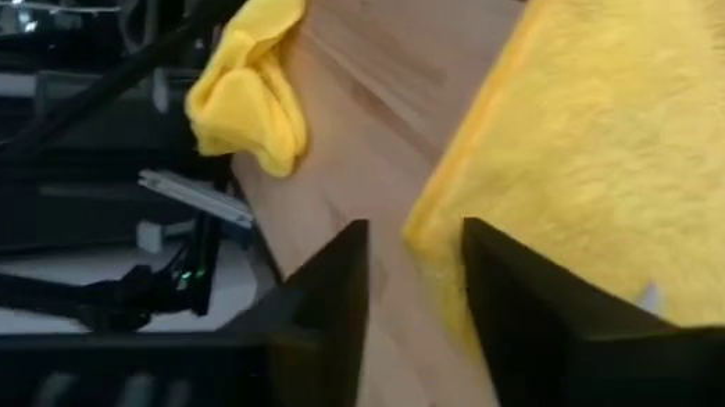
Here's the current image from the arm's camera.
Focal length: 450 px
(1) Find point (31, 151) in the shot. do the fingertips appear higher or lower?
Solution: lower
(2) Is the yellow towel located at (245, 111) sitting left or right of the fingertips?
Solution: left
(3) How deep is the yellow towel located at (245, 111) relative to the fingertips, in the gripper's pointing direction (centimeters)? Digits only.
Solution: 29.9
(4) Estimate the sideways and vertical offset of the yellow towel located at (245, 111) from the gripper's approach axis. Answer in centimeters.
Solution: 13.0 to the left, then 4.5 down
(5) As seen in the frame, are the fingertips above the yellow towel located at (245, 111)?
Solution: no
